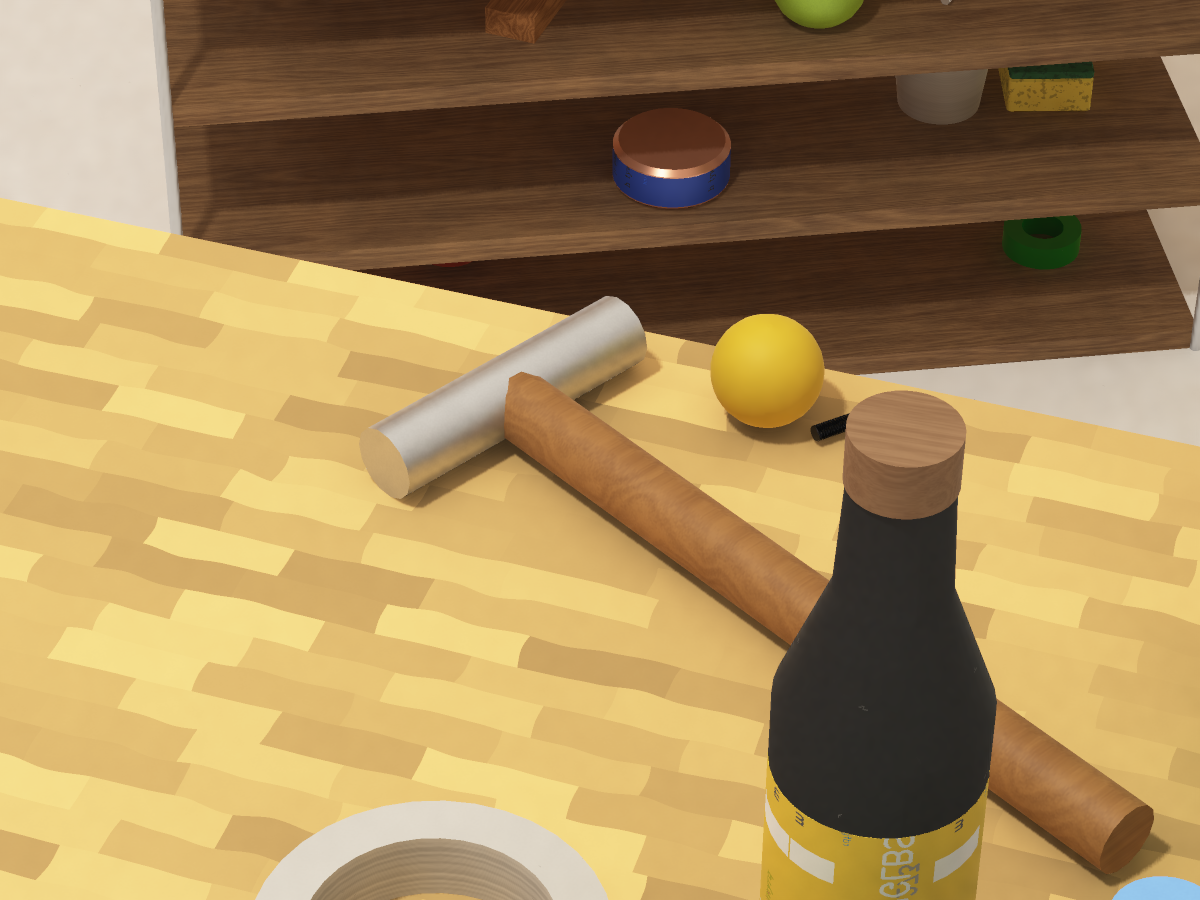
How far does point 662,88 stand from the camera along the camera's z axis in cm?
244.6

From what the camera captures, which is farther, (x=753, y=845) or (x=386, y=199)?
(x=386, y=199)

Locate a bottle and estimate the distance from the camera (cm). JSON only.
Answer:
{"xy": [884, 684], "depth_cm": 91.2}

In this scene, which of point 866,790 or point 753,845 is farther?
point 753,845

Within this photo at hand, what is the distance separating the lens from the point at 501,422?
1220mm

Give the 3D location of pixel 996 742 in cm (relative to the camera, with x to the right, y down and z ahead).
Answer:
(12.2, 9.0, 109.3)

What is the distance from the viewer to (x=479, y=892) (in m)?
1.07

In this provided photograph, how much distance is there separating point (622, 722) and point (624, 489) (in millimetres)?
92

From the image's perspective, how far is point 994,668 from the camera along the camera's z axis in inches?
45.35

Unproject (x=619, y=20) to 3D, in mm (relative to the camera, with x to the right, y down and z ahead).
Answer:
(14, -301, 2484)

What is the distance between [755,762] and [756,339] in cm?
17.1

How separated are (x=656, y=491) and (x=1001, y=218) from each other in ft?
4.65

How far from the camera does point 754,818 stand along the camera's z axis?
43.29 inches

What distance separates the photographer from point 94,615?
3.831 ft

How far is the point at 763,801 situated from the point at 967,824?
16.5 cm

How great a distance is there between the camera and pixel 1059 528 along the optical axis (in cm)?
120.5

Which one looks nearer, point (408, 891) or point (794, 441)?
point (408, 891)

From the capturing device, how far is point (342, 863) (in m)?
1.05
